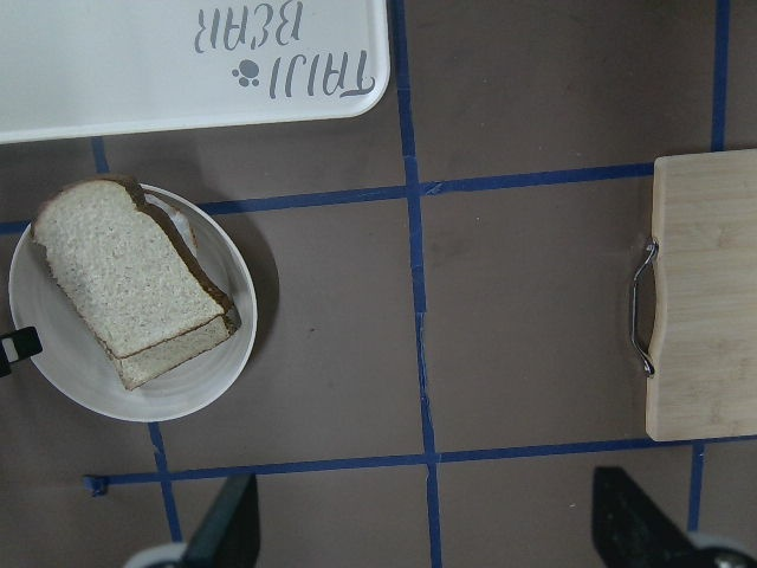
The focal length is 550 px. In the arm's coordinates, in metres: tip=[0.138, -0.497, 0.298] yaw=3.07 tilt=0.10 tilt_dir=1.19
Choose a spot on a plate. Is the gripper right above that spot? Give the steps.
Plate: pixel (75, 363)
Where the gripper would land: (406, 287)
Offset right in the image: about -0.282 m
Offset up in the image: about -0.061 m
Image right, in the arm's axes = (cos(yaw), sin(yaw)) = (cos(3.07), sin(3.07)) = (-0.997, 0.072)
Image up, in the arm's axes = (-sin(yaw), cos(yaw)) = (-0.072, -0.997)
Move = offset right * image right + offset up * image up = -0.282 * (-0.997, 0.072) + (-0.061) * (-0.072, -0.997) = (0.286, 0.041) m
Target = tip + move = (0.138, -0.497) + (0.286, 0.041) = (0.424, -0.456) m
Distance to move = sqrt(0.286^2 + 0.041^2) = 0.289 m
Lined up (within 0.02 m)? 0.289 >= 0.02, so no
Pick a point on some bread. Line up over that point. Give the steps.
Bread: pixel (122, 263)
Where the gripper would land: (406, 287)
Offset right in the image: about -0.220 m
Offset up in the image: about 0.028 m
Image right, in the arm's axes = (cos(yaw), sin(yaw)) = (cos(3.07), sin(3.07)) = (-0.997, 0.072)
Image up, in the arm's axes = (-sin(yaw), cos(yaw)) = (-0.072, -0.997)
Move = offset right * image right + offset up * image up = -0.220 * (-0.997, 0.072) + 0.028 * (-0.072, -0.997) = (0.217, -0.044) m
Target = tip + move = (0.138, -0.497) + (0.217, -0.044) = (0.355, -0.541) m
Distance to move = sqrt(0.217^2 + (-0.044)^2) = 0.221 m
Lined up to begin with (within 0.02 m)? 0.221 >= 0.02, so no
